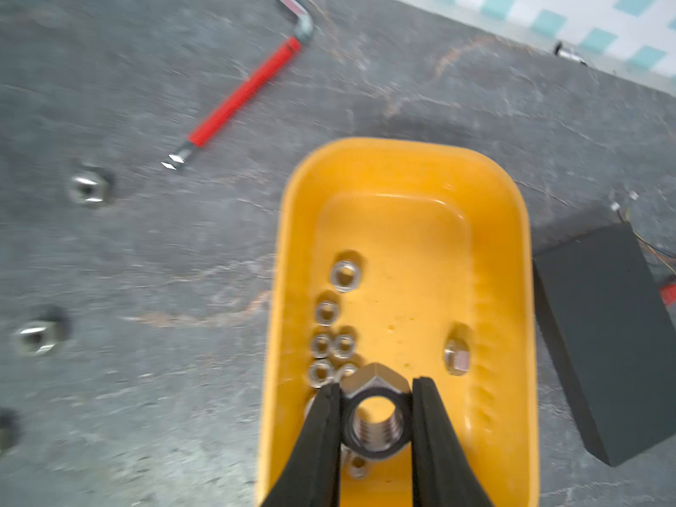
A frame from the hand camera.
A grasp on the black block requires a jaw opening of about 106 mm.
